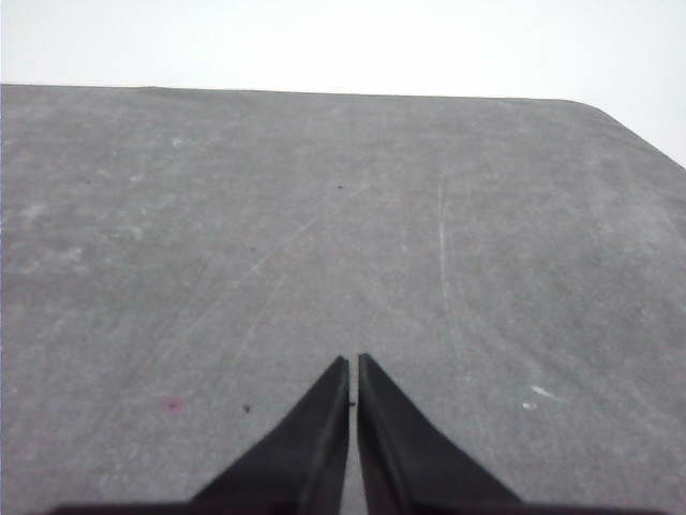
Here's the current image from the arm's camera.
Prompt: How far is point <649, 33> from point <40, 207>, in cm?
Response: about 74.3 centimeters

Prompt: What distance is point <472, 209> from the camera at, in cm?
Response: about 43.0 centimeters

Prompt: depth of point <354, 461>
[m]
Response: about 0.229 meters

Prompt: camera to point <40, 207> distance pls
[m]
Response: about 0.395 meters

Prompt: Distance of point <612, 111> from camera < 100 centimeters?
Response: yes

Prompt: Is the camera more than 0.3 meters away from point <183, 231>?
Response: yes

